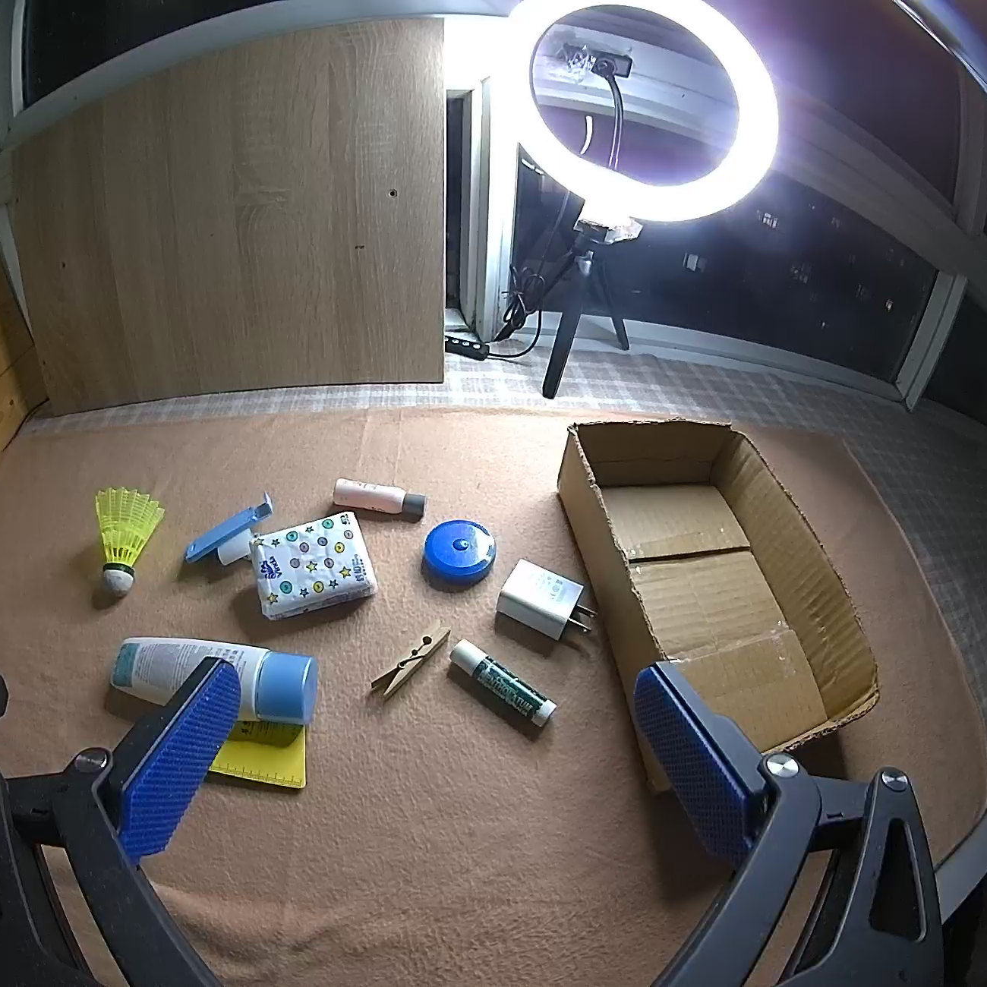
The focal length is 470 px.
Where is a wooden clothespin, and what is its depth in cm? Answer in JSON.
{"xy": [434, 635], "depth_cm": 28.0}
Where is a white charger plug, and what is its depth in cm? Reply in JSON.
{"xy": [536, 597], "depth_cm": 28.4}
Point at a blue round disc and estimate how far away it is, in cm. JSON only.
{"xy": [460, 550], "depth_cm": 32.1}
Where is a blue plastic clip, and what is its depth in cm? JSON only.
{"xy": [232, 529], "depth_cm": 32.0}
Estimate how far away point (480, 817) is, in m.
0.217
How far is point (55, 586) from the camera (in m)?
0.307
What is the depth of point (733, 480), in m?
0.349
